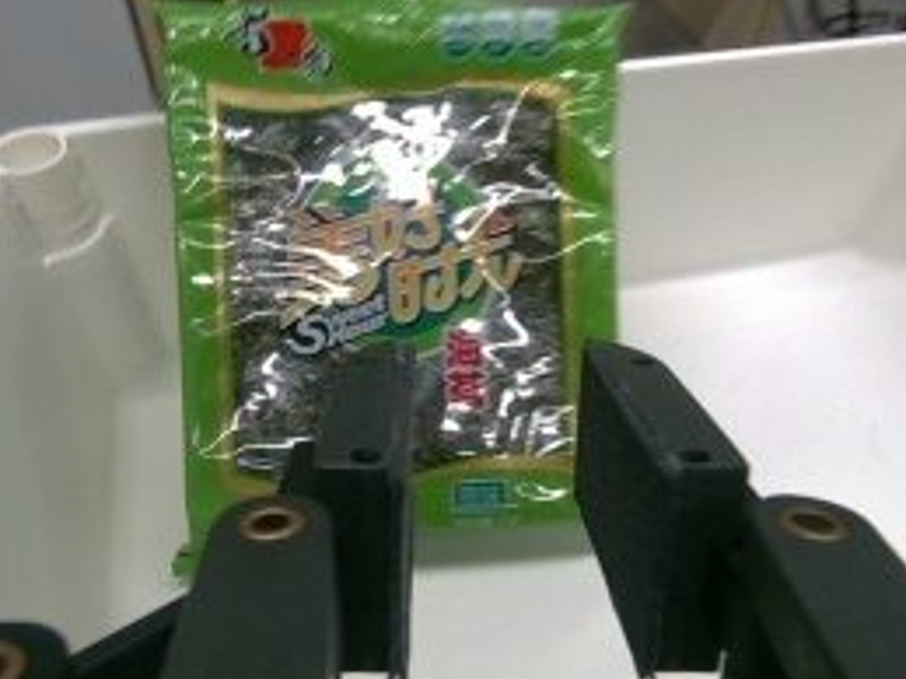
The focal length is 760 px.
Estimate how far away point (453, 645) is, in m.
0.182
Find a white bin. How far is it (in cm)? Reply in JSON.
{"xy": [890, 194], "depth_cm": 25.9}
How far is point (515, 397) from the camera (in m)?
0.184
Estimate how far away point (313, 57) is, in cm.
17.5
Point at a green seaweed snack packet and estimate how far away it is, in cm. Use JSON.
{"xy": [390, 117], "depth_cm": 17.9}
